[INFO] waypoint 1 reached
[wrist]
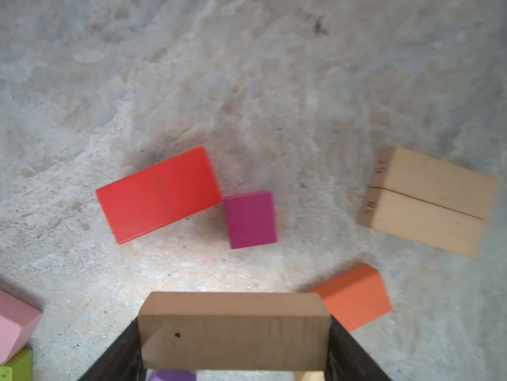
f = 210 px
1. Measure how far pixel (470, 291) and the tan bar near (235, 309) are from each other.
193 mm
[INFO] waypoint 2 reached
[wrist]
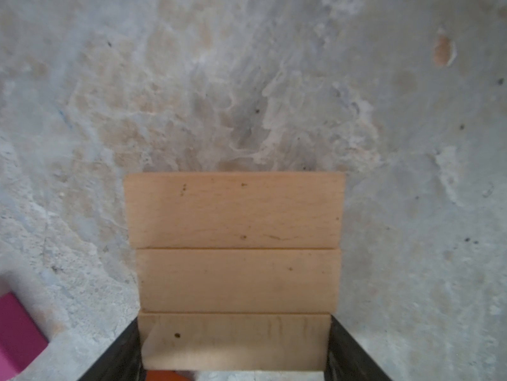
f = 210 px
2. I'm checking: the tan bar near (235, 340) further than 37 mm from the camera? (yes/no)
yes
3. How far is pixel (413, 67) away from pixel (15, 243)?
173 mm
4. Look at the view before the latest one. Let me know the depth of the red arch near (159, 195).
107 mm
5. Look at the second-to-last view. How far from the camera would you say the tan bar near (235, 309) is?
81 mm
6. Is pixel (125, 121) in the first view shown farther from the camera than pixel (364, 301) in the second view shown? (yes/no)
yes
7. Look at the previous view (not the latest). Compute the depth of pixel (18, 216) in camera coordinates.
124 mm
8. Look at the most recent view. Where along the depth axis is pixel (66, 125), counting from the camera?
79 mm
